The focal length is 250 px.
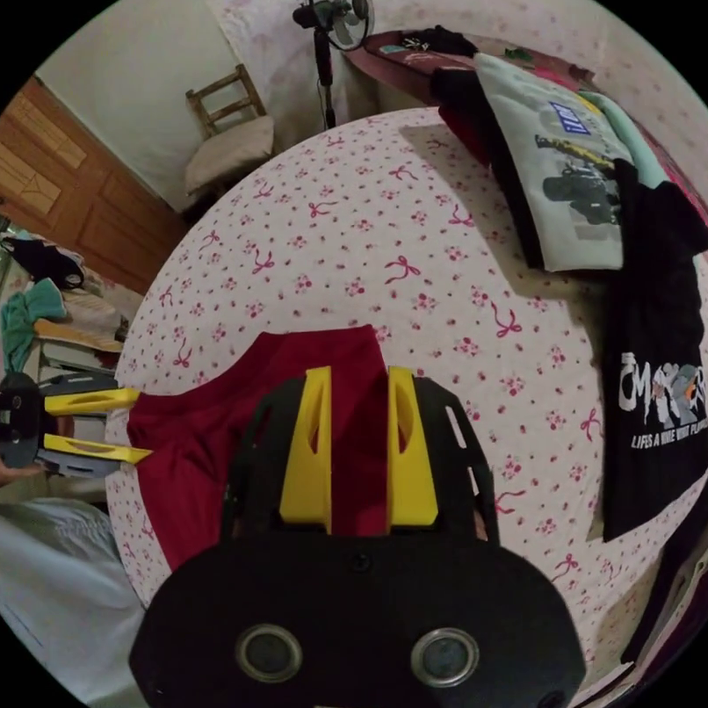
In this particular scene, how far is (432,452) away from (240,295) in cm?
20.5

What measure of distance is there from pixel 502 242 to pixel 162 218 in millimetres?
1636

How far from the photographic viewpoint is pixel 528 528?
0.12 m

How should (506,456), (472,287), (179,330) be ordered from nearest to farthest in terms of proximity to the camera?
(506,456) → (472,287) → (179,330)

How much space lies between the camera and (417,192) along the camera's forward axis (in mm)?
208

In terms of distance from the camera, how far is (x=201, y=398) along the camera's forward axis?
184 millimetres

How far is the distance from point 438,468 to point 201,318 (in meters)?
0.23

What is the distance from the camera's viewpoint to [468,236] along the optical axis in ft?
0.62

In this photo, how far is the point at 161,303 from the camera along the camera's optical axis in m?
0.23

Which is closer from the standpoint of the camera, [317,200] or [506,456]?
[506,456]

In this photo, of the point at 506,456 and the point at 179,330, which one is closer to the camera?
the point at 506,456

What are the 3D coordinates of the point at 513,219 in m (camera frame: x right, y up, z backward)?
(0.145, 0.127, -0.180)

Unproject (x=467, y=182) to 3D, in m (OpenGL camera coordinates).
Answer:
(0.116, 0.179, -0.205)

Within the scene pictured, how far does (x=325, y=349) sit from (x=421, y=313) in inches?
2.98

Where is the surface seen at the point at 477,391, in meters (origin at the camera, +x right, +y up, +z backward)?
(0.087, -0.025, -0.158)

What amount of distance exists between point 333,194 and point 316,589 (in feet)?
0.92

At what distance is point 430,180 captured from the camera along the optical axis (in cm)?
21.1

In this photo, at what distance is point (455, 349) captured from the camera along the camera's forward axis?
168 mm

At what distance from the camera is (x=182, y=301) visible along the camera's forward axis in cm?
22.1

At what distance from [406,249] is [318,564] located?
20.8 cm

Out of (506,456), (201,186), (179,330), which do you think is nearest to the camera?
(506,456)

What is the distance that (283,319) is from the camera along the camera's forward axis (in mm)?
194

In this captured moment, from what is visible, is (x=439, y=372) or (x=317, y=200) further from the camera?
(x=317, y=200)
